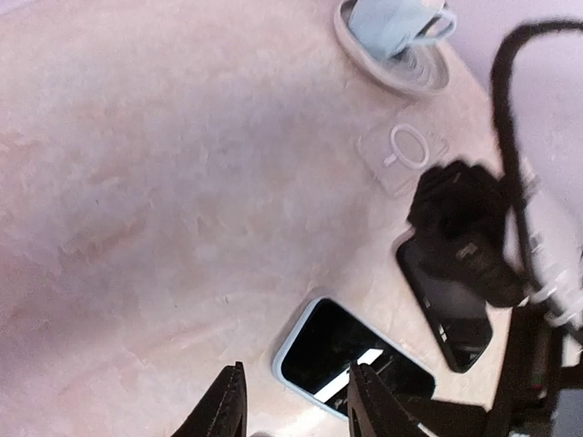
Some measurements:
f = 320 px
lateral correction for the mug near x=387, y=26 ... right
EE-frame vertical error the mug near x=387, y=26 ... 5.7 inches up
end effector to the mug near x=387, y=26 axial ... 11.6 inches
